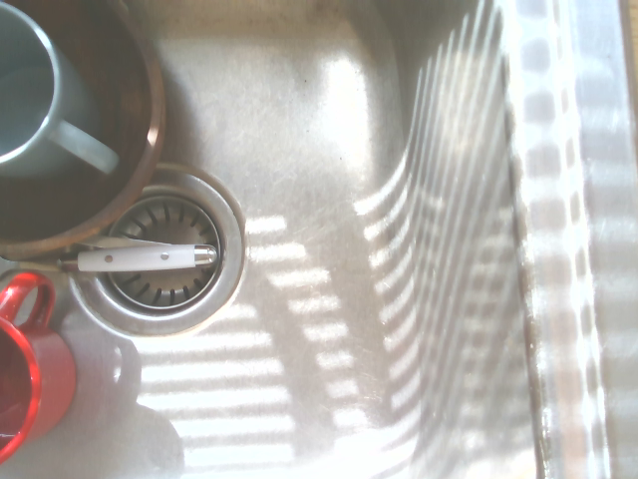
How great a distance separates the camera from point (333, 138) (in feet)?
1.37

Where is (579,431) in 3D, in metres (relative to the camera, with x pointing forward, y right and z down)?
(0.209, 0.089, 0.065)

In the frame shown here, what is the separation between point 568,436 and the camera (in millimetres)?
209

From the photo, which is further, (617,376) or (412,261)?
(412,261)

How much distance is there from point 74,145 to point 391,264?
0.21 m

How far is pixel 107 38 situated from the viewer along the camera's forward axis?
381mm

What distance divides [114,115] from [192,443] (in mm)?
224

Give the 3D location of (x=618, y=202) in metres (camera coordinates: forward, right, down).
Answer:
(0.213, 0.105, -0.014)

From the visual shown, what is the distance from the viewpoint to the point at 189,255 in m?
0.41

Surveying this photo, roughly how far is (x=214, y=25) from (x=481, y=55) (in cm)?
23.2

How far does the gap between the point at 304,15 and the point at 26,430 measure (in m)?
0.31

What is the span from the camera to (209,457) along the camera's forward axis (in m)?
0.41

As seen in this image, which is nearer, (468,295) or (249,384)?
(468,295)

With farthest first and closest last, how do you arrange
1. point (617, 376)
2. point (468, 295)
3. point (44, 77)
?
point (44, 77), point (468, 295), point (617, 376)

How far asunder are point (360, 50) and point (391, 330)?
194mm

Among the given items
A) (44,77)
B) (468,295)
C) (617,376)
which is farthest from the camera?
(44,77)

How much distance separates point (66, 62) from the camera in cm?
33.5

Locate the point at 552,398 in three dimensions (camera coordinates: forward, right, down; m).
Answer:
(0.211, 0.081, 0.055)

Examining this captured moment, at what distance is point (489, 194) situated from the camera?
0.836 ft

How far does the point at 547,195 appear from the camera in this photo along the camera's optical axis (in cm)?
21.5

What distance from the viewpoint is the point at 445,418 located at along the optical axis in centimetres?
35.9

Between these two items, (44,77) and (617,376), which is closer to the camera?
(617,376)

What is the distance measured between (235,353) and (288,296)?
0.05m
